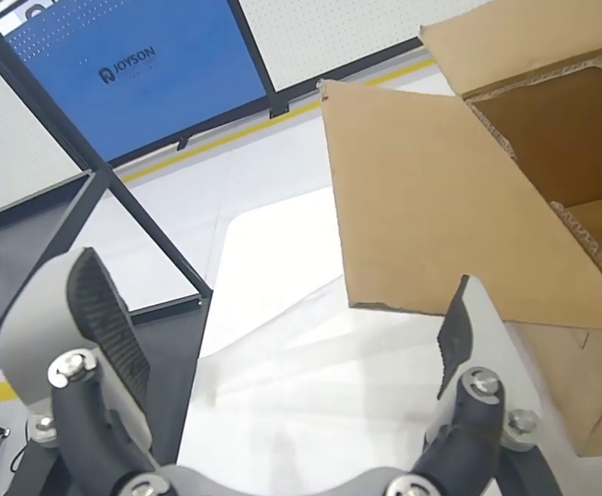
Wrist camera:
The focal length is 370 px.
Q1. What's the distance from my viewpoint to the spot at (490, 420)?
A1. Roughly 76 mm.

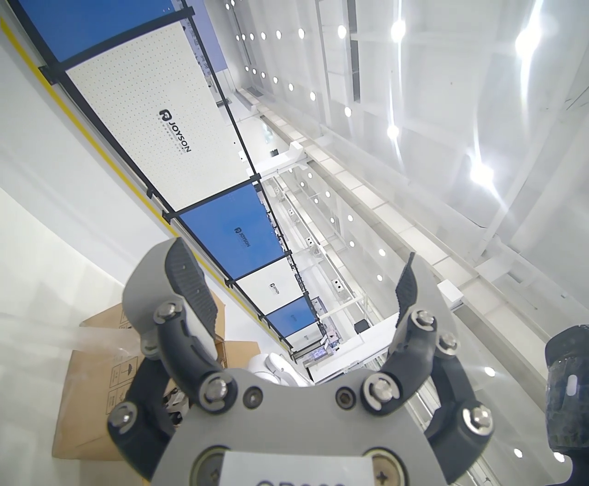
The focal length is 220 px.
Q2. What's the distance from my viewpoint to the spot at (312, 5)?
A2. Roughly 4807 mm.

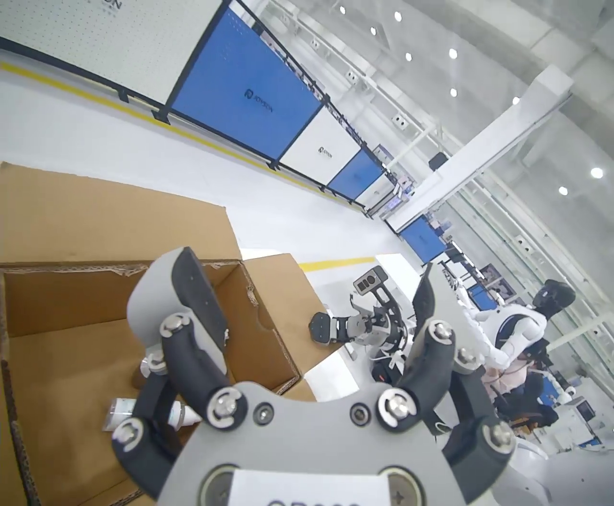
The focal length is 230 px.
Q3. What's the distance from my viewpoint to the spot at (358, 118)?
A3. Roughly 5838 mm.

